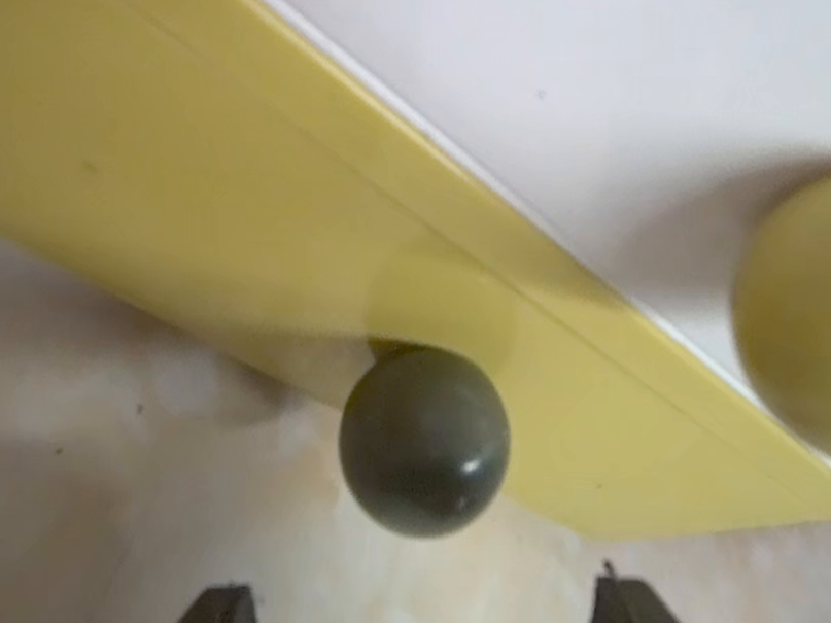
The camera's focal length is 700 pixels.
Q1. is the dark knob over 0.04 m wide
A1. no

Q2. How far is the dark knob from where the picture was taken?
A2. The distance from the camera to the dark knob is 0.102 m.

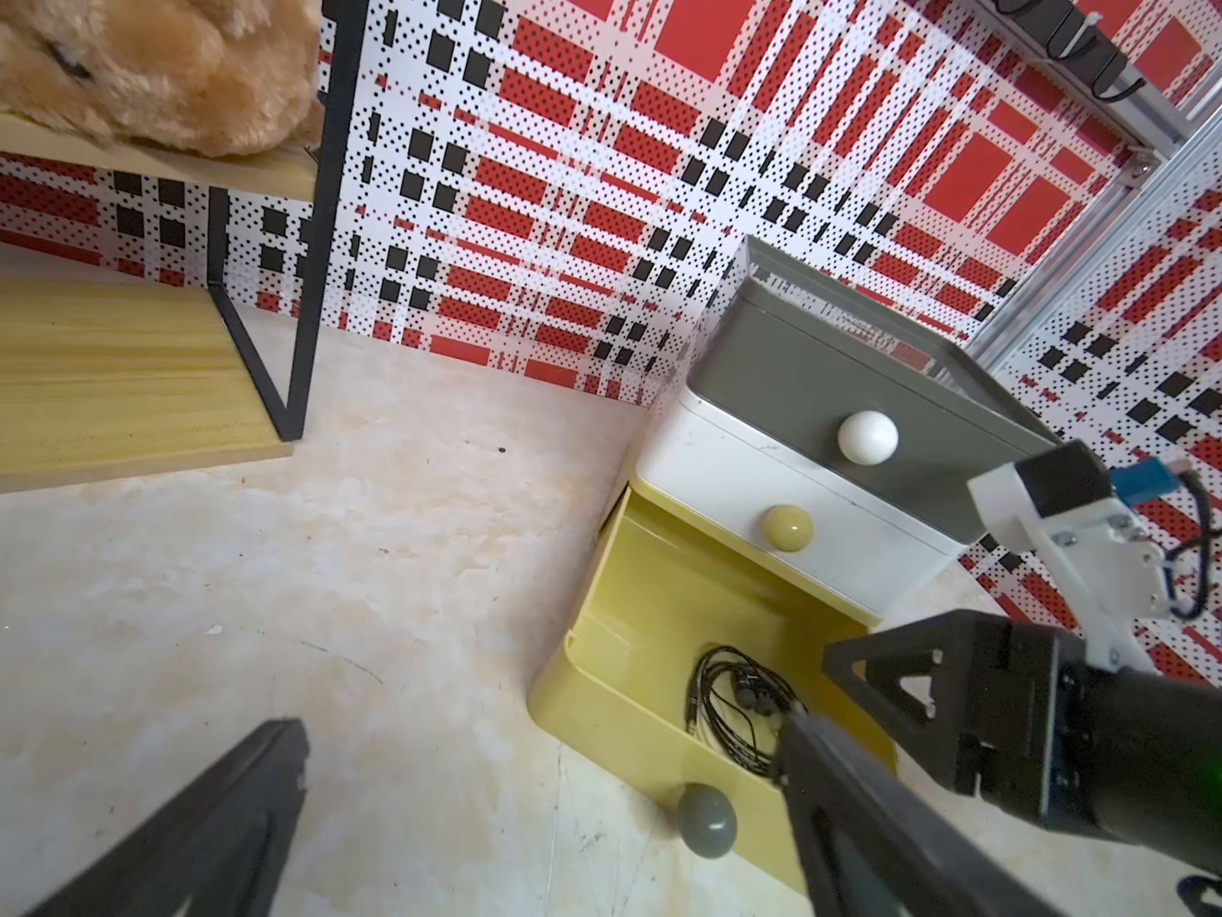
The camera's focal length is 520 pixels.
Q3. is the grey knob located at column 706, row 821 over 0.042 m wide
A3. no

Q4. How far is the grey knob located at column 706, row 821 from where the picture was taken?
A4. The distance from the camera to the grey knob located at column 706, row 821 is 0.244 m.

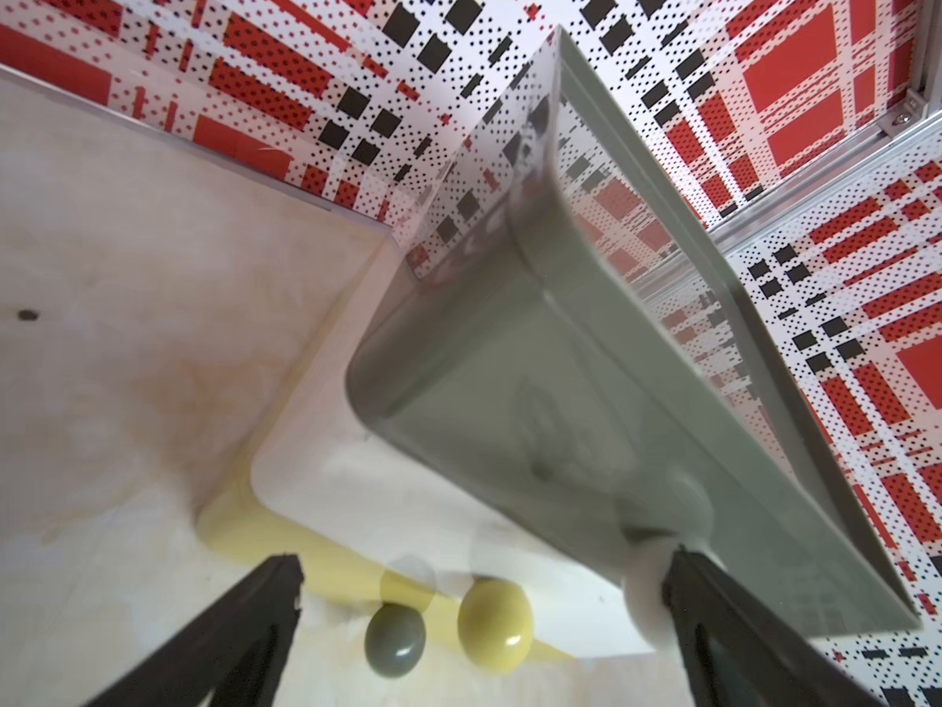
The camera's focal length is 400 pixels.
Q5. is the yellow knob over 0.01 m wide
A5. yes

Q6. How far is the yellow knob from where the picture was taken?
A6. The distance from the camera to the yellow knob is 0.142 m.

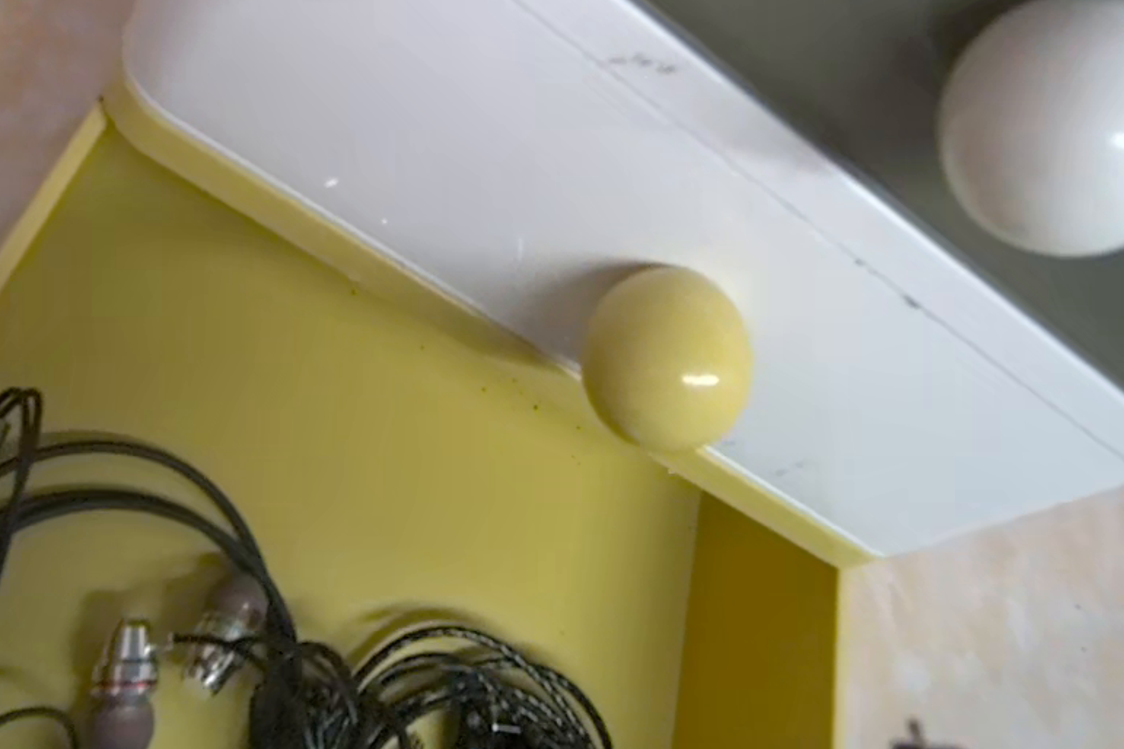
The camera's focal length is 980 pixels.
Q7. How far is the yellow ball knob located at column 668, row 354 from where the picture was taken?
A7. The distance from the camera to the yellow ball knob located at column 668, row 354 is 0.155 m.

